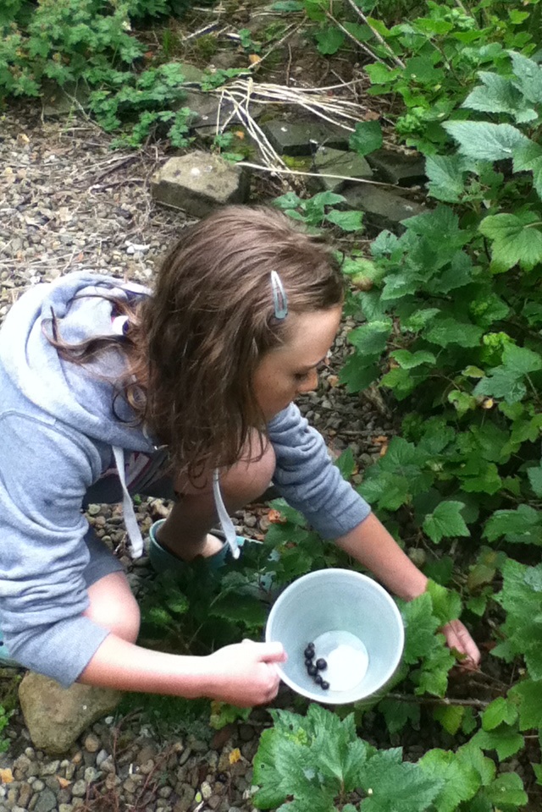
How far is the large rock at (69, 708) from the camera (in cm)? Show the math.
Edge pixels: (18, 696), (121, 696)
True size: about 22.4 cm
Size in pixels = 121 - 18 = 103 px
Focal length: about 770 px
Distance = focal length * true size / size in pixels = 770 * 22.4 / 103 = 167.5 cm
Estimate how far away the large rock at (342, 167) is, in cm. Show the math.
Edge pixels: (313, 169), (372, 170)
True size: about 22.5 cm
Size in pixels = sqrt((372 - 313)^2 + (170 - 169)^2) = 59 px
Distance = focal length * true size / size in pixels = 770 * 22.5 / 59 = 293.6 cm
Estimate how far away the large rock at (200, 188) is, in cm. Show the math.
Edge pixels: (150, 184), (249, 184)
True size: about 38.0 cm
Size in pixels = 249 - 150 = 99 px
Distance = focal length * true size / size in pixels = 770 * 38.0 / 99 = 295.6 cm
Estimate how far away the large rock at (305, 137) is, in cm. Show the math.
Edge pixels: (267, 138), (350, 135)
True size: about 33.8 cm
Size in pixels = sqrt((350 - 267)^2 + (138 - 135)^2) = 83 px
Distance = focal length * true size / size in pixels = 770 * 33.8 / 83 = 313.6 cm
